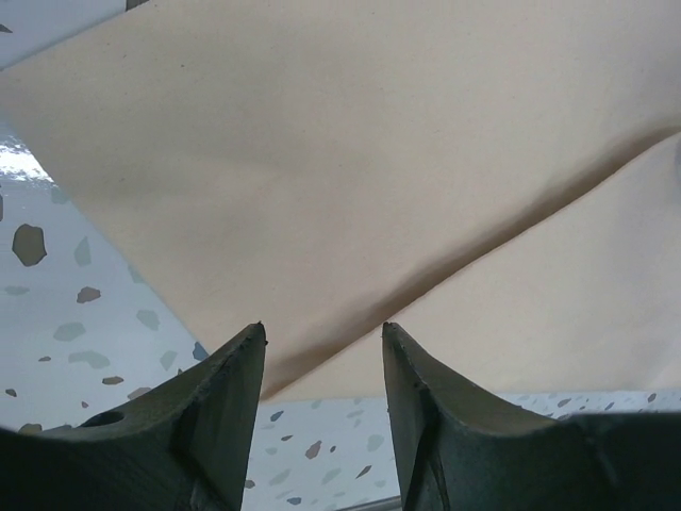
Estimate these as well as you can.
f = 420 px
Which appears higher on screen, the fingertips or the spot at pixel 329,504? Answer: The fingertips are higher in the camera image.
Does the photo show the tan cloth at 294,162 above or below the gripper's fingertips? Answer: In the photo, the tan cloth at 294,162 is above the gripper's fingertips.
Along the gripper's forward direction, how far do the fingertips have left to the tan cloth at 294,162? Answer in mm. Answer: Depth-wise, along the approach, the tan cloth at 294,162 lies in front of the fingers by 96mm.
